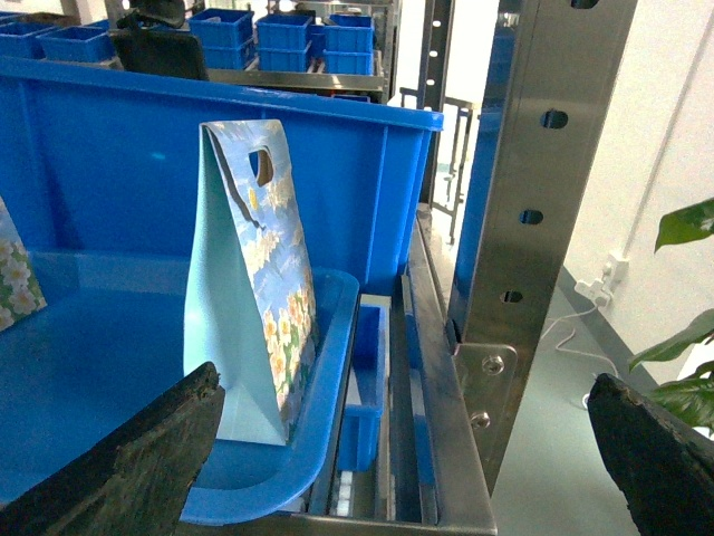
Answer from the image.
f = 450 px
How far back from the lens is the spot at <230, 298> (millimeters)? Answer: 201 millimeters.
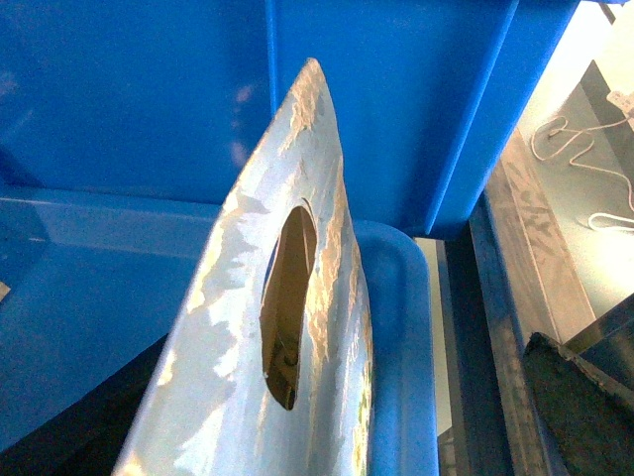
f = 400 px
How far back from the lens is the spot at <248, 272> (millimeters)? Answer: 68 millimeters.
